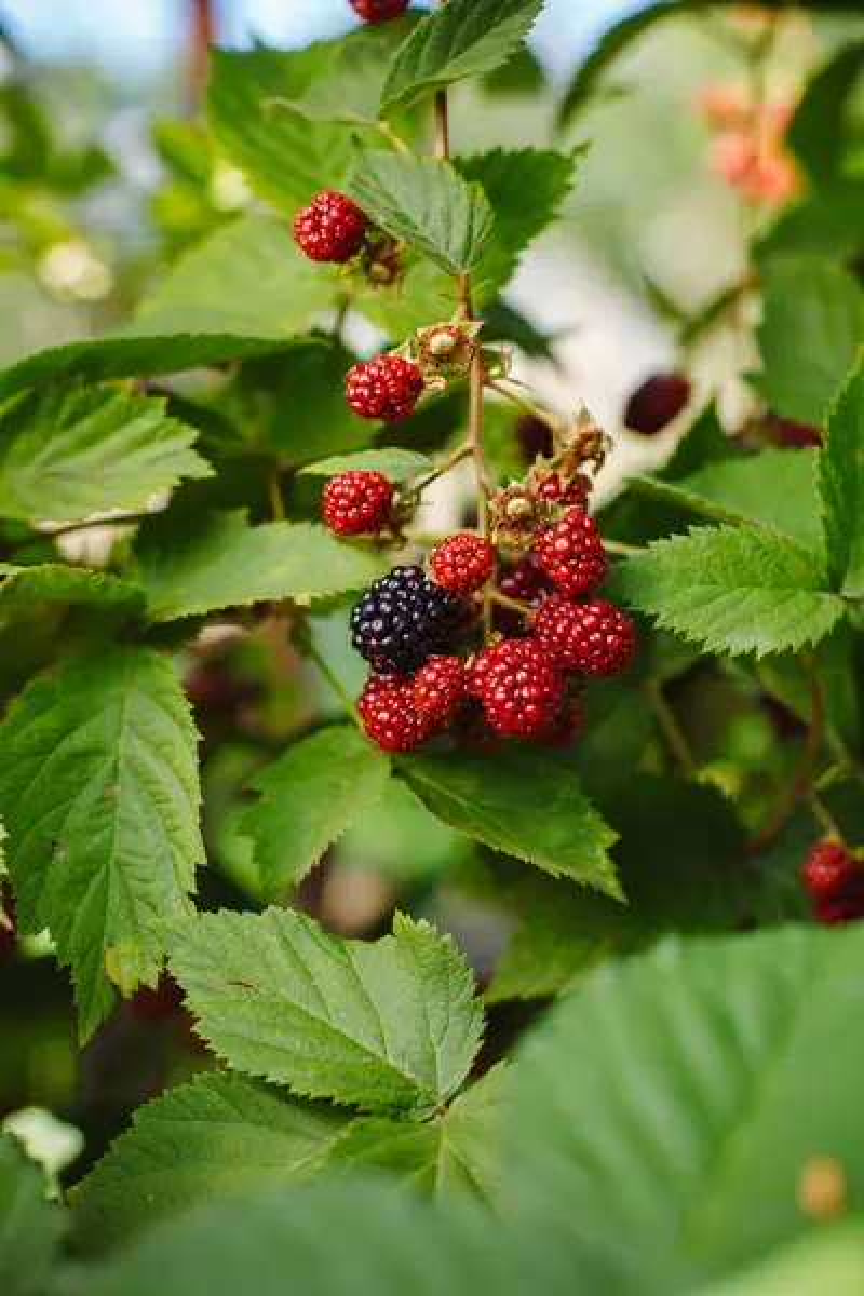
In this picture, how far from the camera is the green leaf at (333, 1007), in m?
0.339 meters
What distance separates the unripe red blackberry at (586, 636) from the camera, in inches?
13.5 inches
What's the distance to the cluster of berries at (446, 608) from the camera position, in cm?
35.0 centimeters
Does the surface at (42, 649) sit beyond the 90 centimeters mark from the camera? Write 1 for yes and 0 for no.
0
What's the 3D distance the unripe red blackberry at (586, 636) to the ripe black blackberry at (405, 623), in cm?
3.4 centimeters
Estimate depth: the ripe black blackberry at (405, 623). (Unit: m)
0.347 meters
